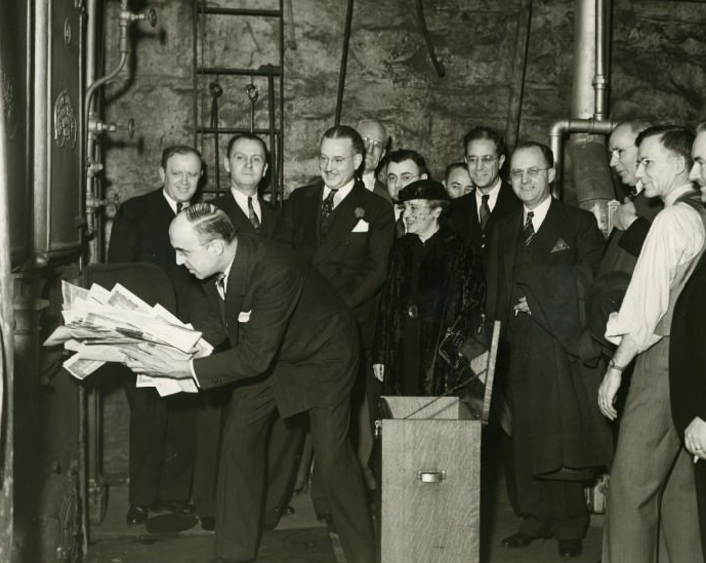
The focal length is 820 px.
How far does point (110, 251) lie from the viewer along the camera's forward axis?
4.54 meters

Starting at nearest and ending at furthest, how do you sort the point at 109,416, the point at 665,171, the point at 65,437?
the point at 665,171 → the point at 65,437 → the point at 109,416

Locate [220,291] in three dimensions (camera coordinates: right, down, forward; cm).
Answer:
(-58, 5, 360)

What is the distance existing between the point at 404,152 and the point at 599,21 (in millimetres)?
1804

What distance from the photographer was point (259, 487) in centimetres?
359

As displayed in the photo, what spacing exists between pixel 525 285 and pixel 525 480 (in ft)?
3.23

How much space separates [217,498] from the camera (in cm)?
360

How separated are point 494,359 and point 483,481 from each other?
92.0 inches

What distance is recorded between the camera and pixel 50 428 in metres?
3.79

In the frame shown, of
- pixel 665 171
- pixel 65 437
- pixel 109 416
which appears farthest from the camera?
pixel 109 416

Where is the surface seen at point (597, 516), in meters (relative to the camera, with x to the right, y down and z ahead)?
(1.38, 1.32, 4.56)

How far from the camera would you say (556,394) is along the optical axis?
3969mm

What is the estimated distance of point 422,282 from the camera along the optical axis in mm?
4099

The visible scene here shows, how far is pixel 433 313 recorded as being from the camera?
13.4 feet

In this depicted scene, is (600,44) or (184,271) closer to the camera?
(184,271)

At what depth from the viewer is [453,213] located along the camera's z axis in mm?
4715

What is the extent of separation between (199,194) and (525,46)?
8.18ft

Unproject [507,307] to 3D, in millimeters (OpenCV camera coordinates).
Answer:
(789, 131, 4141)

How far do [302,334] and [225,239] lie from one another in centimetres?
54

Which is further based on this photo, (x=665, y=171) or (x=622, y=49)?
(x=622, y=49)

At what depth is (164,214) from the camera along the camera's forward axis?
4577 mm

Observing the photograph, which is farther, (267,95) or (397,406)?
(267,95)

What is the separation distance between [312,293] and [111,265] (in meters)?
1.22
